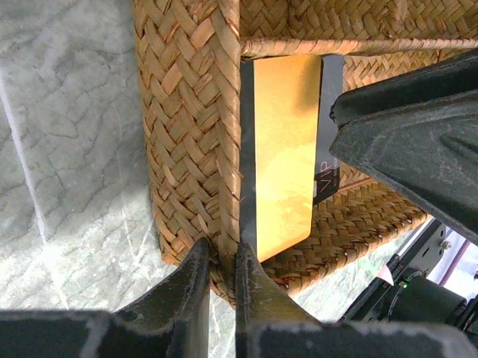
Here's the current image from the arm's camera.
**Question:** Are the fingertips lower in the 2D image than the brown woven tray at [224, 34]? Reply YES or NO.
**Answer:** YES

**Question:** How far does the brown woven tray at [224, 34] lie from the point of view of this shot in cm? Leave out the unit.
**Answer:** 10.2

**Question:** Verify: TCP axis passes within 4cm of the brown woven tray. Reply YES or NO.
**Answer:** NO

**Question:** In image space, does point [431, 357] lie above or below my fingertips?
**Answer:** below

